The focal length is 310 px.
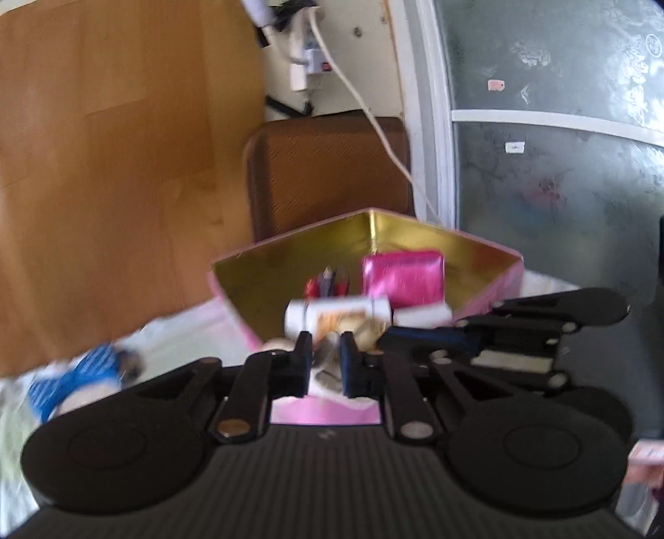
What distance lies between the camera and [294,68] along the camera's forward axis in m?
0.410

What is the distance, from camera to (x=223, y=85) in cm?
36.7

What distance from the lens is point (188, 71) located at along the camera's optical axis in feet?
1.088

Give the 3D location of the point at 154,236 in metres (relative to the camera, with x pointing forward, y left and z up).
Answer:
(0.388, 0.238, 0.043)

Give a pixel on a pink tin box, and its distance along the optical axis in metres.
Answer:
(233, 286), 0.449 metres

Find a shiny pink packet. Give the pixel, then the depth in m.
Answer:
(403, 277), 0.347 m

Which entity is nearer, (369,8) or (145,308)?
(145,308)

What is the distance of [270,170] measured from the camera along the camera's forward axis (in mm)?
447

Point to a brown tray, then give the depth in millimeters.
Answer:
[327, 174], 505 millimeters

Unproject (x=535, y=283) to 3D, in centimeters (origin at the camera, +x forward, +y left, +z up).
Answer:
(35.7, -29.2, -2.2)

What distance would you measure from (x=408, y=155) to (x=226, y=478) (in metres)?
0.669

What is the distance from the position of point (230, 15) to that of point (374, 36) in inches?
12.27

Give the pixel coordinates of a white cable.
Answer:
(385, 142)

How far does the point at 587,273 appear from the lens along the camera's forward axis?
1.329 ft

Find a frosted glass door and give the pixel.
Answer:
[552, 187]

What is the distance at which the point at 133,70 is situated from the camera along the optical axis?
28.7 cm

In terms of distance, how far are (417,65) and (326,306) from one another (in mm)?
535

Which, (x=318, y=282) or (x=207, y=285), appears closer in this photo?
(x=318, y=282)

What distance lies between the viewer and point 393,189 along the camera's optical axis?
0.612 m

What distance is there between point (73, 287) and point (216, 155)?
11.06 inches

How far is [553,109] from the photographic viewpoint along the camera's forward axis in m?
0.353

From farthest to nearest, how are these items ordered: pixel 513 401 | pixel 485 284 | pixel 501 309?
pixel 485 284 → pixel 501 309 → pixel 513 401
